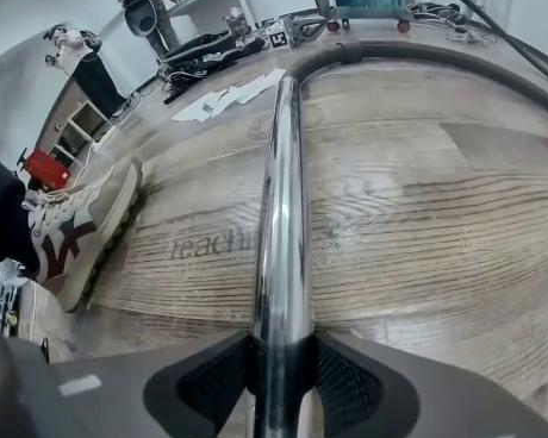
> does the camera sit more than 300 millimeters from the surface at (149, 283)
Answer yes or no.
No.
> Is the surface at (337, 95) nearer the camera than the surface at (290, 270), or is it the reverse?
The surface at (290, 270).
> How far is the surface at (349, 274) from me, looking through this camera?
111 millimeters.
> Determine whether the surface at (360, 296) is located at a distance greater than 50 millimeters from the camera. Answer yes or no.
Yes.
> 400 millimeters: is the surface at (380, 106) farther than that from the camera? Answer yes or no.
No.
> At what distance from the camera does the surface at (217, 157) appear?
237 millimeters.
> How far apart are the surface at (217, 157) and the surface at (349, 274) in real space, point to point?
215 millimeters.
